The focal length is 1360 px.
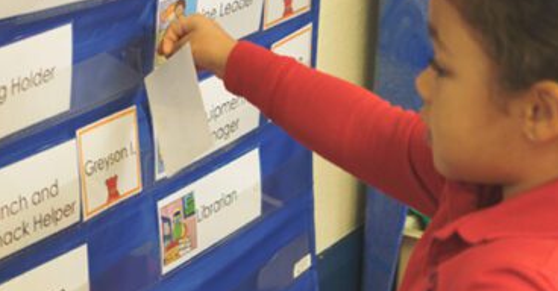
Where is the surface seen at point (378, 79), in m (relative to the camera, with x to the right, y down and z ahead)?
(0.14, -0.09, 1.88)

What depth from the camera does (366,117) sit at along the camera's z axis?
4.38 feet

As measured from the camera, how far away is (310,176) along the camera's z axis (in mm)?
1775

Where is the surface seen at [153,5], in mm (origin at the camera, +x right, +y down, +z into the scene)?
(-127, -143, 1393)

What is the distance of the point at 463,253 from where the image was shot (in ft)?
3.32

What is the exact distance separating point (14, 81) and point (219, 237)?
45cm

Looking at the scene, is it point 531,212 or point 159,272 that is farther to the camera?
point 159,272

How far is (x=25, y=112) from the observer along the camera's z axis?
1.26m

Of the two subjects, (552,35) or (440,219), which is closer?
(552,35)

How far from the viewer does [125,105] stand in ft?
4.58

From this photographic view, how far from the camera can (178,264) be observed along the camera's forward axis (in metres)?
1.55

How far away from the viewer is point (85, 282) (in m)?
1.40

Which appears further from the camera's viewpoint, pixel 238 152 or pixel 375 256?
pixel 375 256

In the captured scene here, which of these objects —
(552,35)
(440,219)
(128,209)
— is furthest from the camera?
(128,209)

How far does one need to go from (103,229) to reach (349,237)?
0.64 metres

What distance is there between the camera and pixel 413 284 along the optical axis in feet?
3.55

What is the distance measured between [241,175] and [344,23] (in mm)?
324

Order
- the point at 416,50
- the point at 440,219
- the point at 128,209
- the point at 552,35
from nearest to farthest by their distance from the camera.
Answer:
the point at 552,35 → the point at 440,219 → the point at 128,209 → the point at 416,50

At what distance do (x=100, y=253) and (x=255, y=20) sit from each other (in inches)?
13.4

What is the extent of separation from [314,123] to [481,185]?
11.2 inches

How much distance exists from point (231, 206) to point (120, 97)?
0.95ft

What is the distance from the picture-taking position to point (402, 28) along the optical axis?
72.1 inches

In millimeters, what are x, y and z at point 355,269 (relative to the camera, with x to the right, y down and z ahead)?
(114, 183, 2014)
